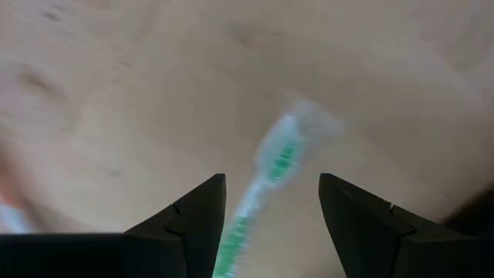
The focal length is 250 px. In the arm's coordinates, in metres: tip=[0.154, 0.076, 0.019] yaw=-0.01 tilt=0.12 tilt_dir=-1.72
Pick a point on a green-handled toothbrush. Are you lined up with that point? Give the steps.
Green-handled toothbrush: at (275, 167)
Where the gripper would land: (268, 149)
Offset right in the image ≈ 0.004 m
Offset up in the image ≈ -0.011 m
Image right, in the arm's axes = (cos(yaw), sin(yaw)) = (cos(-0.01), sin(-0.01)) = (1.000, -0.010)
Image up, in the arm's axes = (-sin(yaw), cos(yaw)) = (0.010, 1.000)
Move = offset right * image right + offset up * image up = 0.004 * (1.000, -0.010) + (-0.011) * (0.010, 1.000) = (0.004, -0.011) m
Target = tip + move = (0.154, 0.076) + (0.004, -0.011) = (0.158, 0.065) m
Length of the move = sqrt(0.004^2 + (-0.011)^2) = 0.012 m
Lined up (within 0.02 m)? 0.012 < 0.02, so yes
